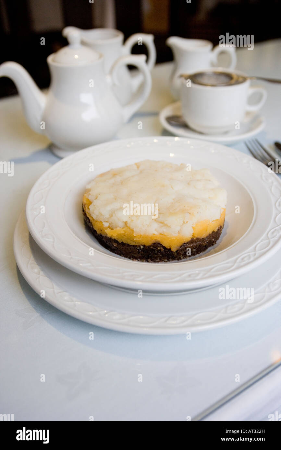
- Before I pick it up, is the teapot lid wider than 4 inches?
A. No B. Yes
- A.
- Would you say the white teacup is wider than 1.5 inches?
A. Yes B. No
- A.
- How much distance lies between the teapot lid at (75, 51) and the white mashed potato at (159, 191), point to point?
A. 2.0 inches B. 18.9 inches C. 8.9 inches D. 4.2 inches
- C.
- Work out which of the silver fork and the white mashed potato is closer to the camera.
A. the white mashed potato B. the silver fork
- A.
